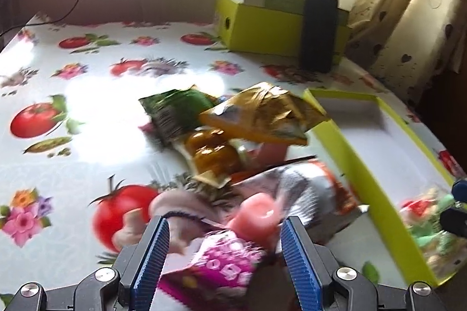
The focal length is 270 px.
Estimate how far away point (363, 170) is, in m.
0.24
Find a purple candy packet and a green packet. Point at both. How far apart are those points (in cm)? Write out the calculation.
Purple candy packet: pixel (211, 285), depth ≈ 14.1 cm
Green packet: pixel (175, 111), depth ≈ 26.3 cm
Offset across the image ≈ 12.6 cm
Depth offset = 26.3 - 14.1 = 12.2 cm
Distance = √(offset across the image² + depth offset²) = √(12.6² + 12.2²) = 17.5 cm
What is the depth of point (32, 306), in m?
0.06
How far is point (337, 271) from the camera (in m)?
0.08
